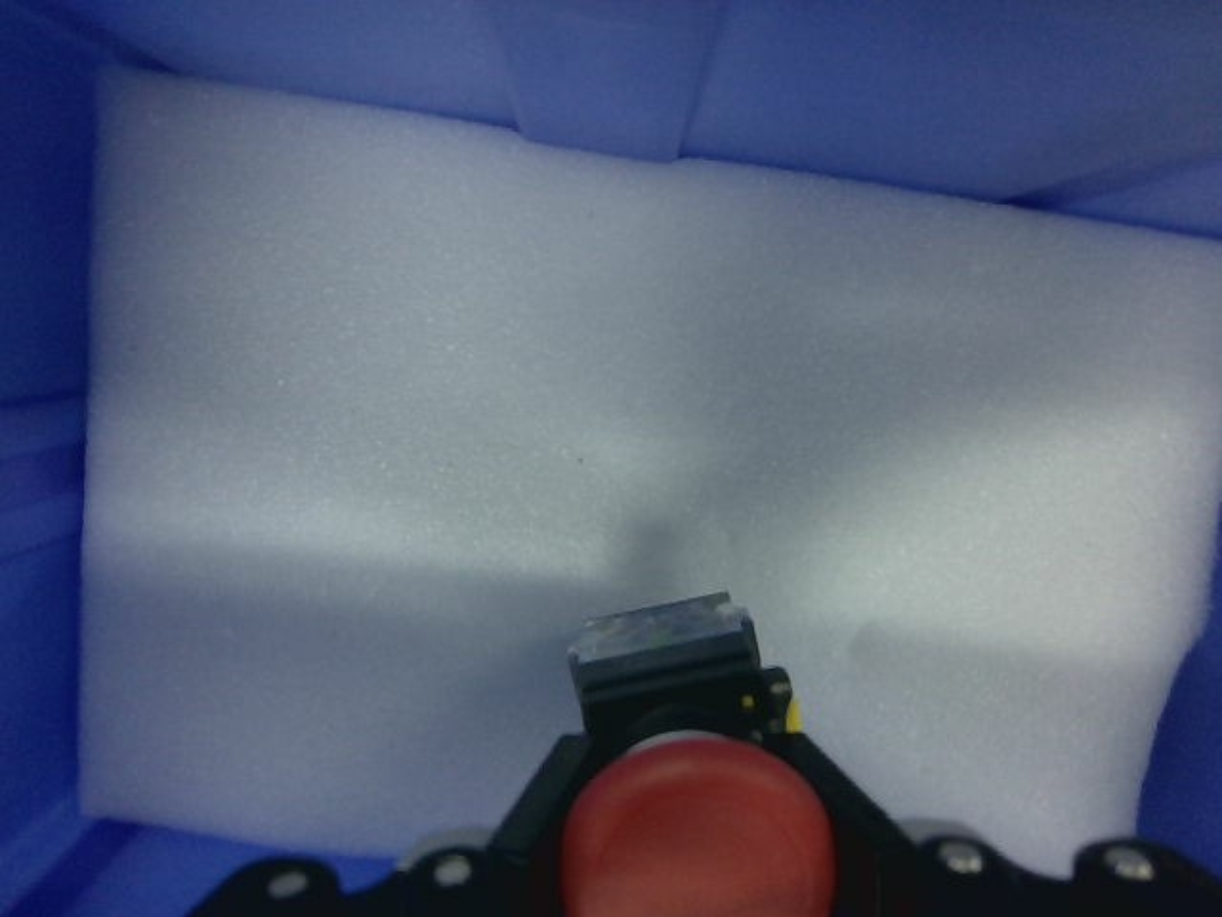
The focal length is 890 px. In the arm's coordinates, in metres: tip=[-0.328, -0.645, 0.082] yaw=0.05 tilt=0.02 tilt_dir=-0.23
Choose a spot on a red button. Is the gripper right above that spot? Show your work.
Red button: pixel (694, 826)
Where the gripper would land: (660, 677)
Gap right in the picture ≈ -0.001 m
Gap up in the picture ≈ 0.014 m, ignoring height (the point only appears below the landing spot because of the viewpoint)
Picture right, in the arm's axes = (cos(yaw), sin(yaw)) = (cos(0.05), sin(0.05)) = (0.999, 0.050)
Picture up, in the arm's axes = (-sin(yaw), cos(yaw)) = (-0.050, 0.999)
Move = gap right * picture right + gap up * picture up = -0.001 * (0.999, 0.050) + 0.014 * (-0.050, 0.999) = (-0.002, 0.014) m
Goal = tip + move = (-0.328, -0.645) + (-0.002, 0.014) = (-0.330, -0.631) m
Length of the move = sqrt((-0.002)^2 + 0.014^2) = 0.014 m
Lined up (within 0.02 m)? 0.014 < 0.02, so yes
